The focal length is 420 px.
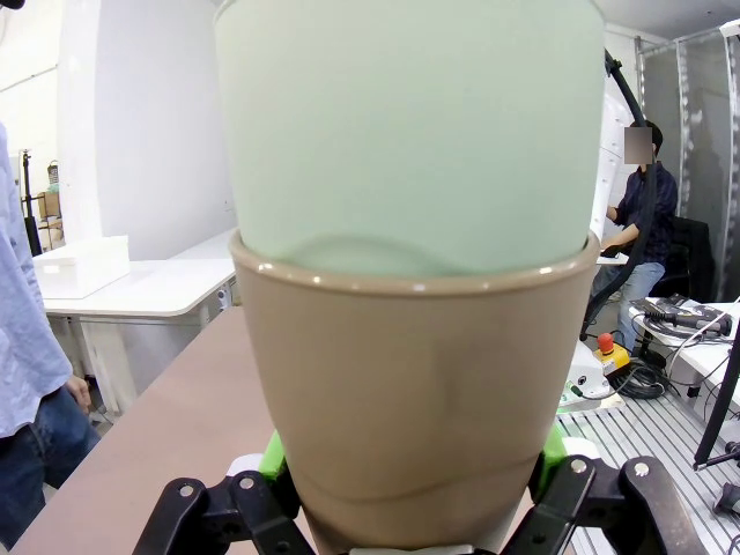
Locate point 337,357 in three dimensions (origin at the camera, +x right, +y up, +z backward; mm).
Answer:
(-6, -12, -71)

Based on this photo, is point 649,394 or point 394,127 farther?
point 649,394

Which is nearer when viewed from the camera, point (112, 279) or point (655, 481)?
point (655, 481)

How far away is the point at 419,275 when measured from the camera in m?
0.066

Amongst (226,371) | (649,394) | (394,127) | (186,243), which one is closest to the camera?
(394,127)

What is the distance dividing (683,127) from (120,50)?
4.102 meters

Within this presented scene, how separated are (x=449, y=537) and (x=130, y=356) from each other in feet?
7.284

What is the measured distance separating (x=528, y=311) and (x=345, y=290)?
1.22 inches

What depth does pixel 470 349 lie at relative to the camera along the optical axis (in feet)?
0.224

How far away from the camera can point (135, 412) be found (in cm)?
56.7

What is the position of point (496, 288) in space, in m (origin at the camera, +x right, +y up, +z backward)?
(0.020, 0.000, -0.065)

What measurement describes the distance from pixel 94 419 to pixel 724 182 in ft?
14.539

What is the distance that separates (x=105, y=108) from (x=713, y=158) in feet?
13.143

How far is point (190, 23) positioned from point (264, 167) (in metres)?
3.230

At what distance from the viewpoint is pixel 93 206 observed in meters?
1.701

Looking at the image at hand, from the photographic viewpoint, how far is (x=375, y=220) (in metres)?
0.064

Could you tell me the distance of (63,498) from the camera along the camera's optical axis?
1.195 ft

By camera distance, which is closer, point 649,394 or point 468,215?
point 468,215

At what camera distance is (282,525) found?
0.081 m

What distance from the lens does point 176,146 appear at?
96.64 inches

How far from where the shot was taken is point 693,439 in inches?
24.56

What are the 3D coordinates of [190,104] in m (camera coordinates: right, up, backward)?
(-1.278, 1.275, -2.580)

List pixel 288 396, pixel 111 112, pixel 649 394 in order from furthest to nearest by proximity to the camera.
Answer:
1. pixel 111 112
2. pixel 649 394
3. pixel 288 396
